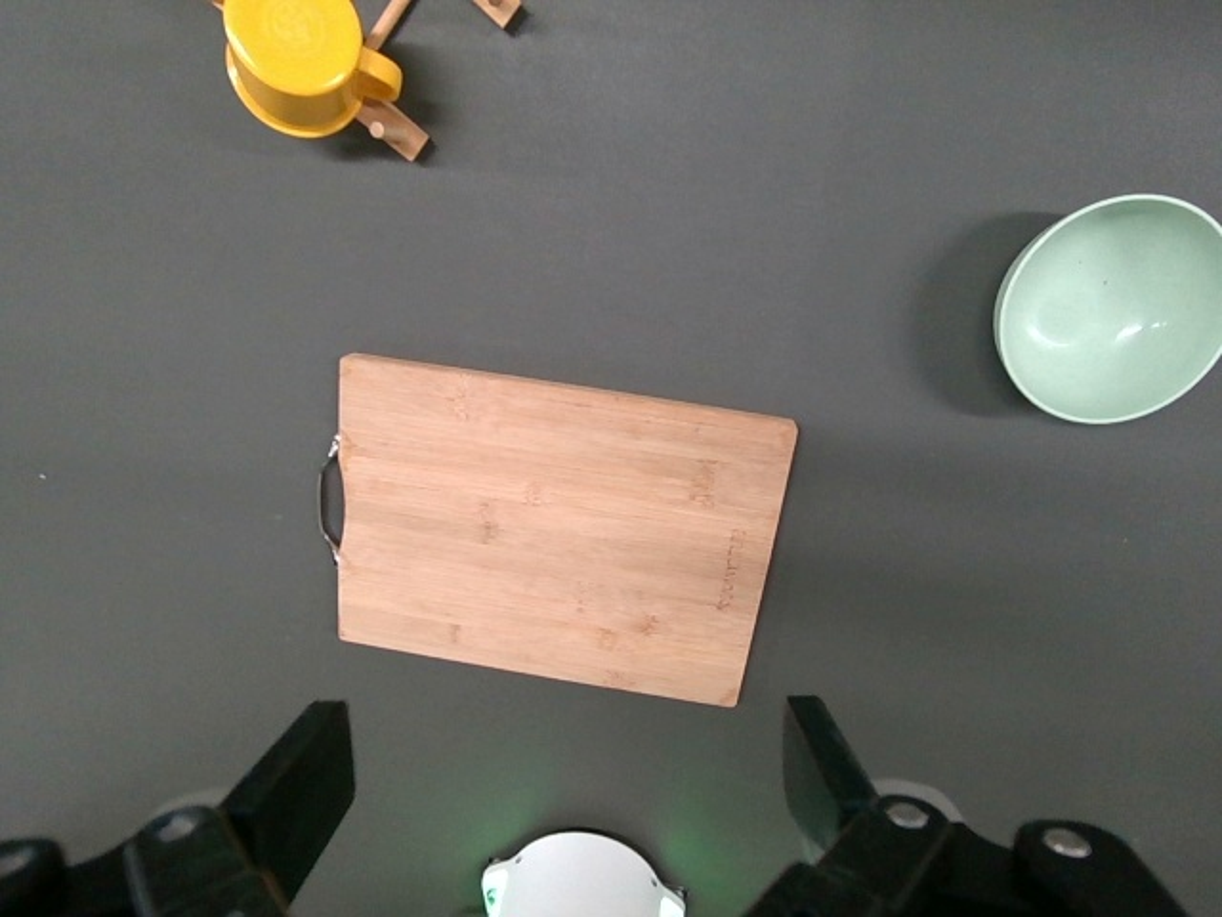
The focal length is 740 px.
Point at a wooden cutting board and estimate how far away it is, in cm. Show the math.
Location: (569, 533)
Edge pixels: (344, 498), (769, 564)
Apparent size = √((769 - 344)² + (564 - 498)²) = 430 px
True size ≈ 32.8 cm
Depth = focal length · true size / apparent size = 740 · 32.8 / 430 = 56.4 cm
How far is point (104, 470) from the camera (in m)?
0.592
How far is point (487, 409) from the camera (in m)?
0.537
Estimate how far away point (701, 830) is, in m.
0.650
